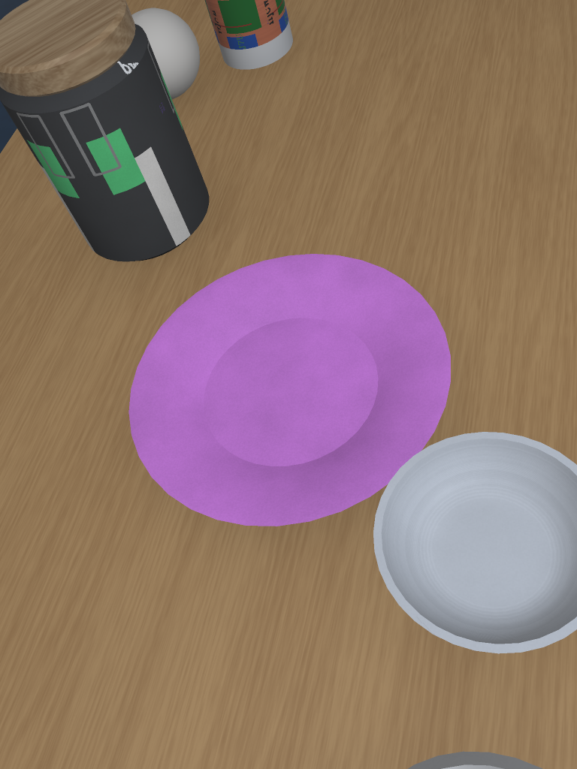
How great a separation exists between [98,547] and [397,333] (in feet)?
0.534

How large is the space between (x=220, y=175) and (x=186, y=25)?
0.112m

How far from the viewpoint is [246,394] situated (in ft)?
1.112

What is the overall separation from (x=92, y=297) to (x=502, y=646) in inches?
11.01

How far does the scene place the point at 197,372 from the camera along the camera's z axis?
1.145ft

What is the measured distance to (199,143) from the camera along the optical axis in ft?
1.529

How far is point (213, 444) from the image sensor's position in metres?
0.326

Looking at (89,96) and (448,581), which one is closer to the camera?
(448,581)

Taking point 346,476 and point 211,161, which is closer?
point 346,476

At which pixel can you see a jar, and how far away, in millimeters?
(101, 125), 338 millimeters

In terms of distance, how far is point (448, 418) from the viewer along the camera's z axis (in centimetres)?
31.3

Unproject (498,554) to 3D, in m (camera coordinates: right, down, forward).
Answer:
(0.078, 0.063, 0.271)

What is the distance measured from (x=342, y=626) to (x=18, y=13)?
316 millimetres

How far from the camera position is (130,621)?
292mm

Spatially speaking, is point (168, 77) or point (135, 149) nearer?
point (135, 149)

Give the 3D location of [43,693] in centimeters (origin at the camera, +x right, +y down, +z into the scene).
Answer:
(-9.5, 12.0, 28.3)

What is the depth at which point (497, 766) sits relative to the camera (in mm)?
206

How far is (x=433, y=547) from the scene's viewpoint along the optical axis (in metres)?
0.278
